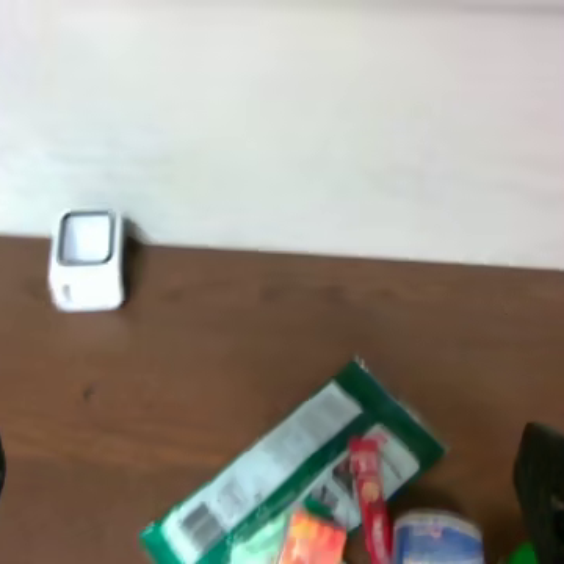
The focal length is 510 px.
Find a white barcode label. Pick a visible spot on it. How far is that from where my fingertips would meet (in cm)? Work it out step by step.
Where the fingertips would meet: at (252, 466), depth ≈ 9.5 cm
White barcode label: at (221, 503), depth ≈ 49.0 cm
Forward = object depth - fingertip depth = 49.0 - 9.5 = 39.5 cm
Right of the fingertips ≈ -3.1 cm
Down from the fingertips ≈ 18.2 cm
Distance = √(forward² + right² + down²) = √(39.5² + (-3.1)² + 18.2²) = 43.6 cm
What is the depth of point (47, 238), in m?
0.786
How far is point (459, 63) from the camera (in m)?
0.566
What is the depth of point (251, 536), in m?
0.466
